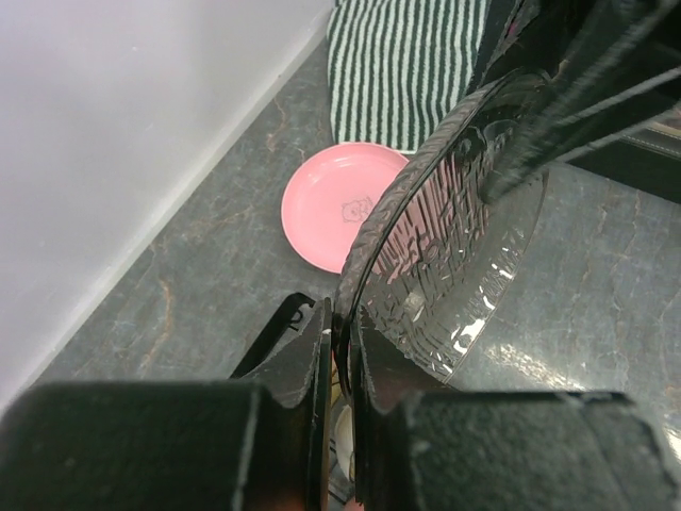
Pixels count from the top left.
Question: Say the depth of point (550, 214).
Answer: 550 millimetres

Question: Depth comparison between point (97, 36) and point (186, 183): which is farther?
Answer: point (186, 183)

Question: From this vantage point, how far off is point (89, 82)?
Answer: 463 millimetres

